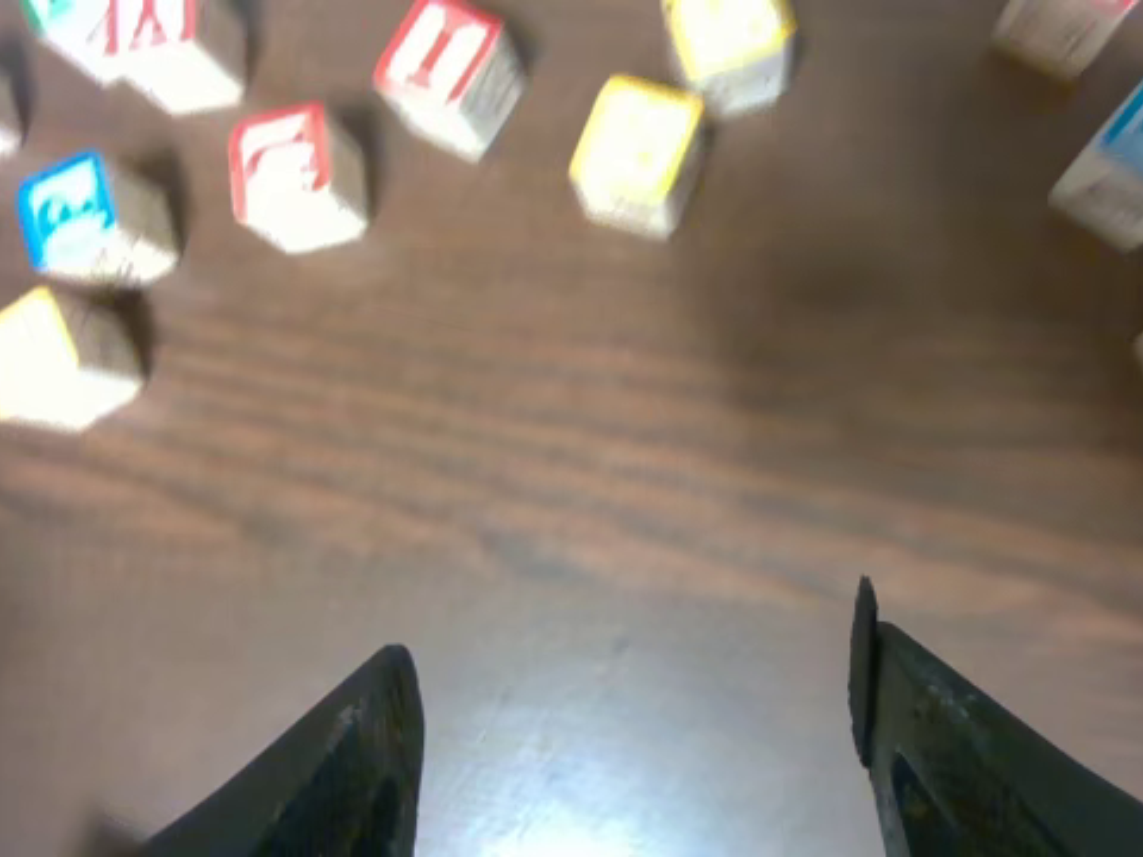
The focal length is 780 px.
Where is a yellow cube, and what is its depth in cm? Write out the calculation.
Position in the image: (636, 163)
Endpoints: (617, 228), (658, 86)
Size in the image = √((658 - 617)² + (228 - 86)²) = 148 px
True size ≈ 4.4 cm
Distance = focal length × true size / size in the image = 780 × 4.4 / 148 = 23.2 cm
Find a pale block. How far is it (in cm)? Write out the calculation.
Position in the image: (96, 222)
Endpoints: (98, 155), (98, 284)
Size in the image = 284 - 155 = 129 px
True size ≈ 4.1 cm
Distance = focal length × true size / size in the image = 780 × 4.1 / 129 = 24.8 cm
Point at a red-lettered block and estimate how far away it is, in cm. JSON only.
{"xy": [451, 70], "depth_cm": 23.2}
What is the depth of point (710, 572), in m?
0.229
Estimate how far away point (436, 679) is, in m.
0.235
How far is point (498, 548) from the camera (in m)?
0.239
